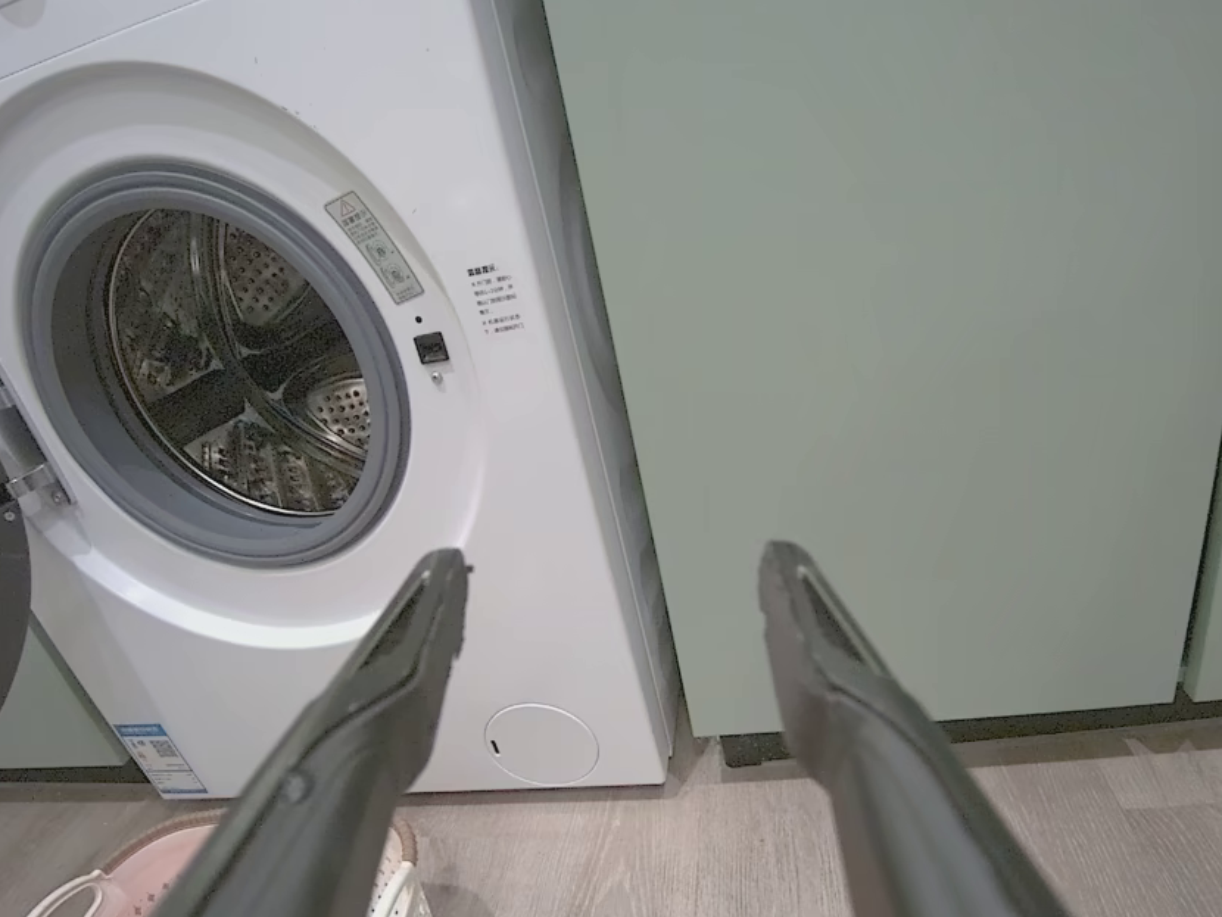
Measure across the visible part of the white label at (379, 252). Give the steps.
Real size ~ 8.5 cm
Edge pixels: (338, 197), (413, 297)
Size in the image = sqrt((413 - 338)**2 + (297 - 197)**2) = 125 px
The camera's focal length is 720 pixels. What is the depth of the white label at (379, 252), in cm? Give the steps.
Distance from the camera = focal length * real size / size in the image = 720 * 8.5 / 125 = 49.0 cm
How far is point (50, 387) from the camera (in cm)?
60.3
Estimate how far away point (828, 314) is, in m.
0.49
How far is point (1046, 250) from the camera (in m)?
0.46
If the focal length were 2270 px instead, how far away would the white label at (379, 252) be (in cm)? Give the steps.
Distance from the camera = focal length * real size / size in the image = 2270 * 8.5 / 125 = 154.4 cm
